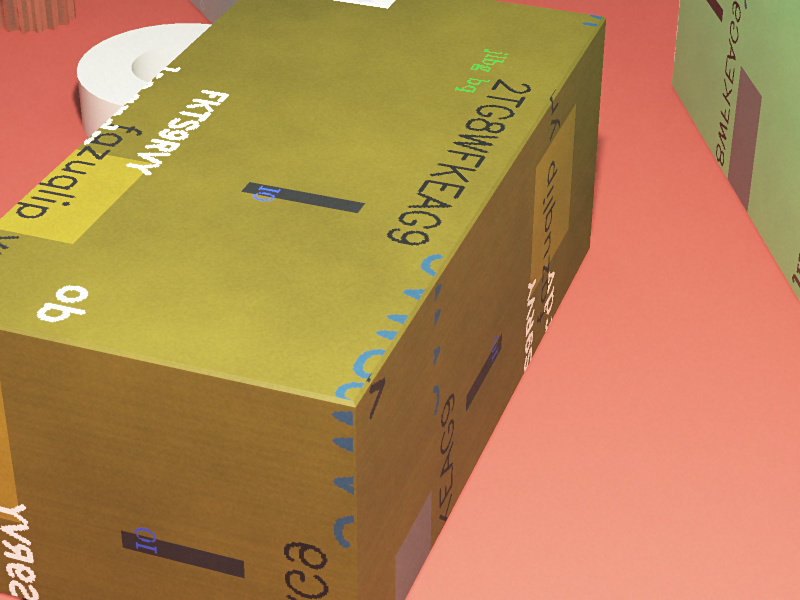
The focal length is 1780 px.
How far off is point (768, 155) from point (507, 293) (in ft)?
0.413

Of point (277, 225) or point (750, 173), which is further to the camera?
point (750, 173)

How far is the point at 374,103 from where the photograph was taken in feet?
1.478

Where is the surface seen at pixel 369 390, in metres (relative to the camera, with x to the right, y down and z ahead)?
(-0.006, 0.018, 0.350)

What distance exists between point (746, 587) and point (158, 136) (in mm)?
176

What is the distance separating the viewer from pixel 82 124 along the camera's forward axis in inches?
23.85

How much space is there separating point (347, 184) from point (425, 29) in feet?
0.292

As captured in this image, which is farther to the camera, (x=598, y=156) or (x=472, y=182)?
(x=598, y=156)

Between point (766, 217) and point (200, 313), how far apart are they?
22.8cm

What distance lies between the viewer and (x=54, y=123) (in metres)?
0.606

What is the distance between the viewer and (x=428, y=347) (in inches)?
15.17

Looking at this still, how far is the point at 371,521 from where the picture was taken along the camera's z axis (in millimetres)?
369

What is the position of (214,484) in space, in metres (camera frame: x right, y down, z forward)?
(-0.038, 0.038, 0.367)

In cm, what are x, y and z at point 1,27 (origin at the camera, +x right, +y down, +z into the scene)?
(-15.0, -10.3, 67.2)

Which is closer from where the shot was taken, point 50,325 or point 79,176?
point 50,325

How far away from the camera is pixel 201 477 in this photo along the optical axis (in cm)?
36.8

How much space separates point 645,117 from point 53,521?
11.60 inches

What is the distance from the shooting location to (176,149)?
43.0 centimetres

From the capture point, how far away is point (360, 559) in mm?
366

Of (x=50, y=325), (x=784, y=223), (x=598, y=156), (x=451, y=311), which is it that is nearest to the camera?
(x=50, y=325)

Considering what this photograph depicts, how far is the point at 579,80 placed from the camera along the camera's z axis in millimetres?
479

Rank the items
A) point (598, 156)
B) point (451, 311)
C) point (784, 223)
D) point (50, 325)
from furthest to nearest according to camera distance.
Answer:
1. point (598, 156)
2. point (784, 223)
3. point (451, 311)
4. point (50, 325)

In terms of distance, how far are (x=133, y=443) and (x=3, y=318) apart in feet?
0.122
